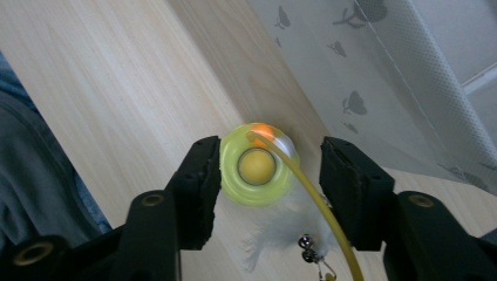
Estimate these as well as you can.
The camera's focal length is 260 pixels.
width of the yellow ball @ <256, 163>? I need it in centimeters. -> 3.5 centimeters
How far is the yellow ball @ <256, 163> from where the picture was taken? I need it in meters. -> 0.243 meters
